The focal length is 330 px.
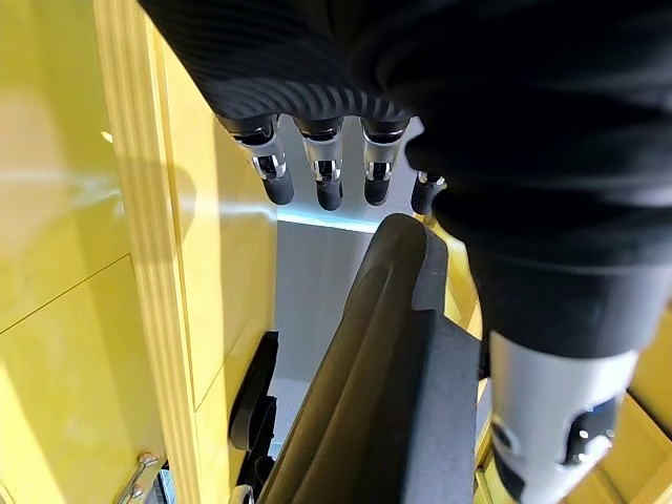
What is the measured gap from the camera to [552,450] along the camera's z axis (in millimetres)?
70

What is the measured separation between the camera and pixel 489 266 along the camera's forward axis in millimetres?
60

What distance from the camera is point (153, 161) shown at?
0.216 m

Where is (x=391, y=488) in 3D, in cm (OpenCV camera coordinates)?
(1.4, 6.5, 9.8)

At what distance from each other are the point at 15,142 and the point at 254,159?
0.297 metres

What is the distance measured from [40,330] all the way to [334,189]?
369 mm

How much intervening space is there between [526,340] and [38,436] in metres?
0.515

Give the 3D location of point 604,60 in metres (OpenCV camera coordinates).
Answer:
(0.032, -0.025, 0.040)

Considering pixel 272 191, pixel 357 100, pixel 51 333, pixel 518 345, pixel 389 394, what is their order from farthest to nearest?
pixel 51 333, pixel 272 191, pixel 389 394, pixel 357 100, pixel 518 345

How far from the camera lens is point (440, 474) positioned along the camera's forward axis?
0.347ft

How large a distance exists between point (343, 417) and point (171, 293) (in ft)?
0.661

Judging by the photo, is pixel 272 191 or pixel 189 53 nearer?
pixel 189 53

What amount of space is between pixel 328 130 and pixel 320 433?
13.3cm

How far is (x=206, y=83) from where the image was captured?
3.44 inches

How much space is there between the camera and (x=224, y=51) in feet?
0.246

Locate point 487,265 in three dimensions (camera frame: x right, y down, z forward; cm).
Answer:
(2.6, -0.1, 6.0)

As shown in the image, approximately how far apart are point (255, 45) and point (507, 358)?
0.280 ft

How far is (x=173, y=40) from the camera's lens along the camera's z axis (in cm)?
7.6

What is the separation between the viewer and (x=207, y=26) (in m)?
0.069

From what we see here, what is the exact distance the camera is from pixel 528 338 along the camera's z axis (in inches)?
2.43

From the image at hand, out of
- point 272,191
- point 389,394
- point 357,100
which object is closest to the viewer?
point 357,100

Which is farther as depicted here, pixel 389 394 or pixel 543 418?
pixel 389 394

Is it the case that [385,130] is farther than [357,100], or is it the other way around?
[385,130]
